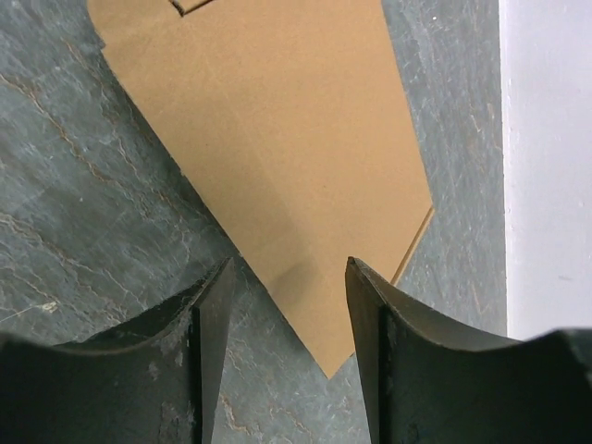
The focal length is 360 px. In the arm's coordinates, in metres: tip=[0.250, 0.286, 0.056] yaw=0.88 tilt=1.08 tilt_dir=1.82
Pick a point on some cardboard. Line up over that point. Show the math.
Cardboard: at (274, 101)
Going straight down, the gripper lands at: (264, 262)
Gap right in the picture ≈ 0.004 m
Gap up in the picture ≈ 0.069 m
Picture right, in the arm's axes = (cos(yaw), sin(yaw)) = (cos(0.88), sin(0.88)) = (0.637, 0.771)
Picture up, in the arm's axes = (-sin(yaw), cos(yaw)) = (-0.771, 0.637)
Move = gap right * picture right + gap up * picture up = 0.004 * (0.637, 0.771) + 0.069 * (-0.771, 0.637) = (-0.051, 0.047) m
New position = tip + move = (0.250, 0.286) + (-0.051, 0.047) = (0.199, 0.333) m
Length of the move = sqrt((-0.051)^2 + 0.047^2) = 0.069 m
Lined up to begin with (within 0.02 m)? 0.069 >= 0.02, so no
